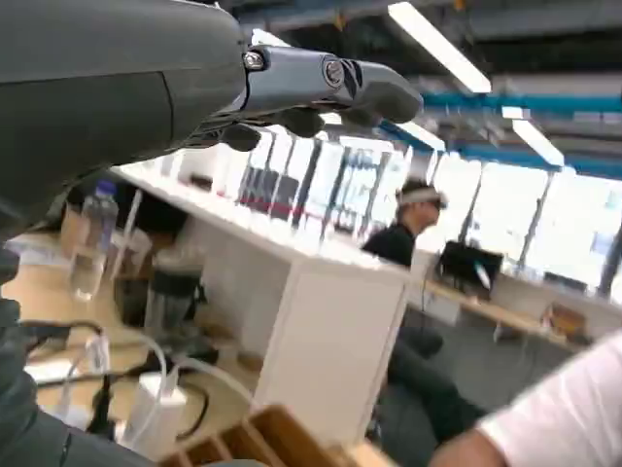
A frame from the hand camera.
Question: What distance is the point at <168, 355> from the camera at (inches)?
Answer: It's roughly 24.3 inches from the lens.

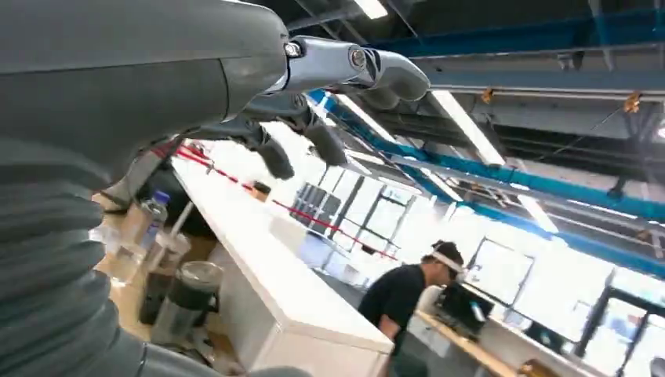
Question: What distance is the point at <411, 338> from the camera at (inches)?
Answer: It's roughly 97.0 inches from the lens.

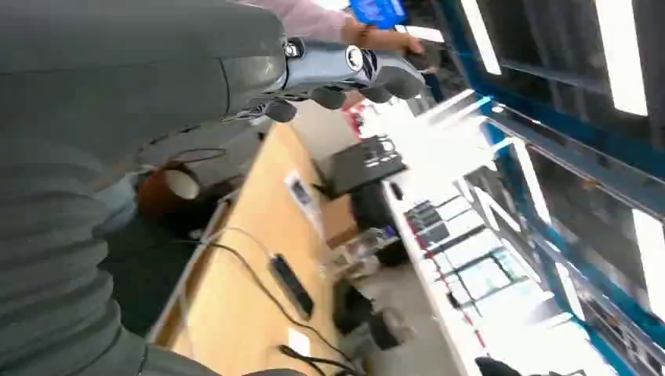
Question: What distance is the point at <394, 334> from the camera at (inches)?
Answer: It's roughly 28.9 inches from the lens.

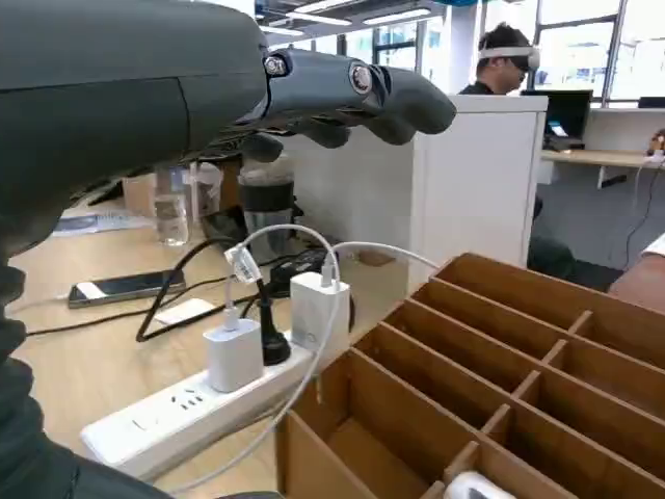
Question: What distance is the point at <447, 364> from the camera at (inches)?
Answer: It's roughly 9.7 inches from the lens.

